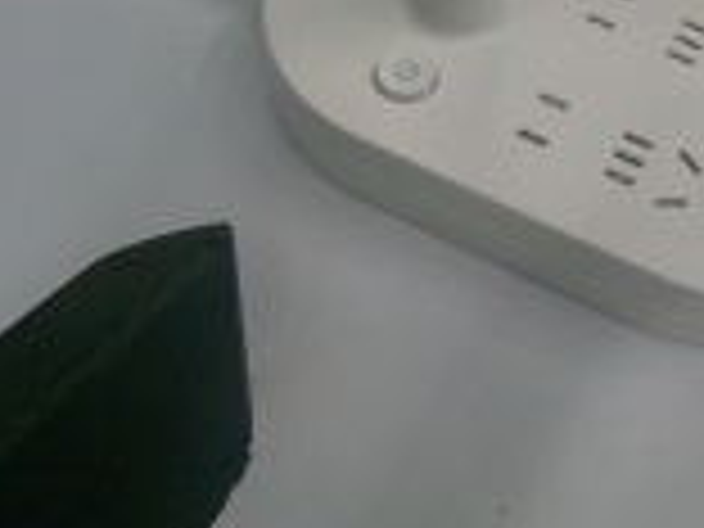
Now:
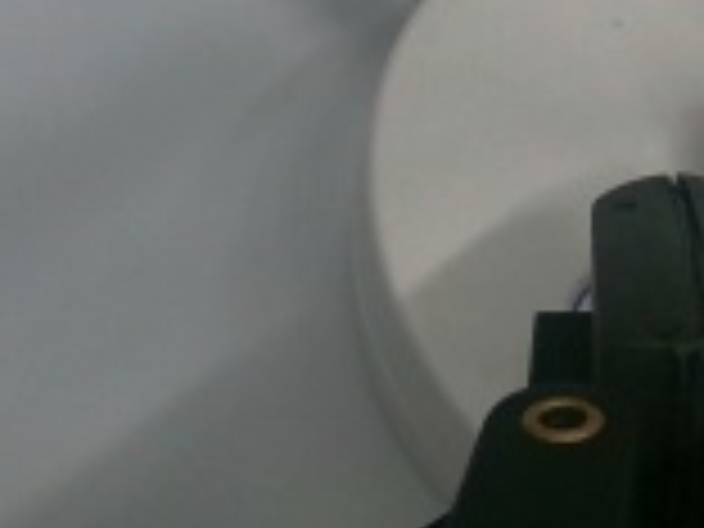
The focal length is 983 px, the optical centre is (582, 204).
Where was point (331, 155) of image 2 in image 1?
[250, 66]
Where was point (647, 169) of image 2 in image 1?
[393, 13]
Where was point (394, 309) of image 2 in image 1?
[303, 102]
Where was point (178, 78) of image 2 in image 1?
[161, 52]
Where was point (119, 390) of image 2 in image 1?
[185, 191]
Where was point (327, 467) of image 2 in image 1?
[293, 197]
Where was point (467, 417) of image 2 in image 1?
[336, 128]
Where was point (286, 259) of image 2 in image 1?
[244, 117]
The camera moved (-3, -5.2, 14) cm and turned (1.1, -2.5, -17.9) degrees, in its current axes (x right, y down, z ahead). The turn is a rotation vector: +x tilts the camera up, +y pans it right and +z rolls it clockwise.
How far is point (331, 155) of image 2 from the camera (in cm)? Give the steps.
In image 1: (250, 66)
Lens distortion: small
With the camera's turn undone = (250, 66) rotated by (-1.1, 2.5, 17.9) degrees = (352, -1)
Shift in y = -1 - 155 = -156 px
Pixels from centre = -1 - 204 = -205 px
Depth = (focal length * move down - pixels from centre * move ahead) / shift = (983 * (-5.2) - (-205) * 14) / (-156) = (-5111.6 - (-2870)) / (-156) = -2241.6 / (-156) = 14.4 cm
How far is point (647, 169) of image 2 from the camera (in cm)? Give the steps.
In image 1: (393, 13)
Lens distortion: small
With the camera's turn undone = (393, 13) rotated by (-1.1, 2.5, 17.9) degrees = (501, -8)
Shift in y = -8 - 169 = -177 px
Pixels from centre = -8 - 204 = -212 px
Depth = (focal length * move down - pixels from centre * move ahead) / shift = (983 * (-5.2) - (-212) * 14) / (-177) = (-5111.6 - (-2968)) / (-177) = -2143.6 / (-177) = 12.1 cm
